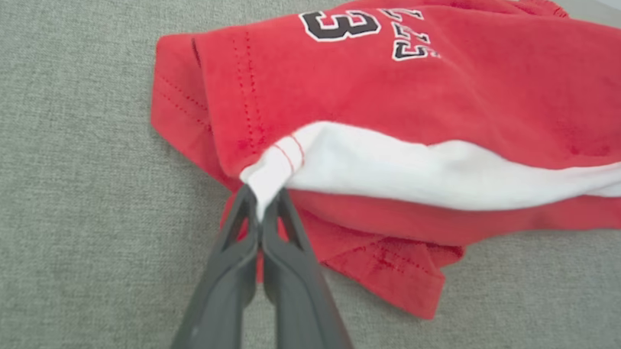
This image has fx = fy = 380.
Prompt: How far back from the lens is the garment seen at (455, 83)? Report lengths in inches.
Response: 5.8 inches.

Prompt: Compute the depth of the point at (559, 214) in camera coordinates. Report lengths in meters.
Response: 0.198 meters.

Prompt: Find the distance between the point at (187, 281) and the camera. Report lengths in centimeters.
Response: 12.6 centimeters.

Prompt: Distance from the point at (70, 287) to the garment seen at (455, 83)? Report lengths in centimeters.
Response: 15.3 centimeters.

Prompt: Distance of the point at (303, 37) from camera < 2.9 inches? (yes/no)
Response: No.

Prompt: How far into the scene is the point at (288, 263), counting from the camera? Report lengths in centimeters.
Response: 7.4 centimeters.

